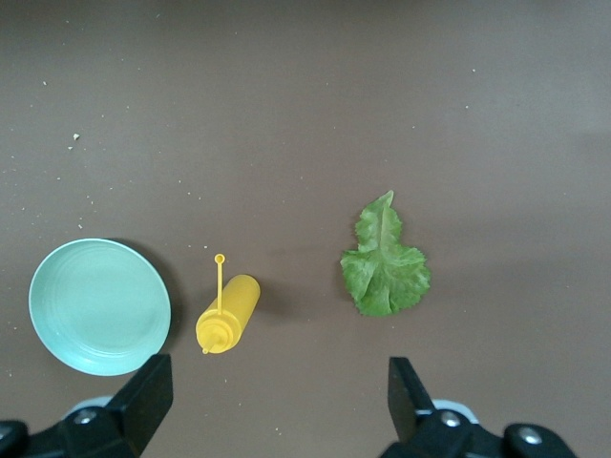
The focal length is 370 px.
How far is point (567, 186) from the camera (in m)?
0.489
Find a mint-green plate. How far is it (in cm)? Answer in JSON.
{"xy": [99, 305], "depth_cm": 52.5}
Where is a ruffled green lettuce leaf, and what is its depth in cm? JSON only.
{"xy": [384, 263], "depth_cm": 49.9}
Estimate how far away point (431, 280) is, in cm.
51.3
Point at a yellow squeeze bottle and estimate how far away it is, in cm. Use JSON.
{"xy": [227, 314], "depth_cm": 38.1}
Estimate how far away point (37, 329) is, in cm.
50.9
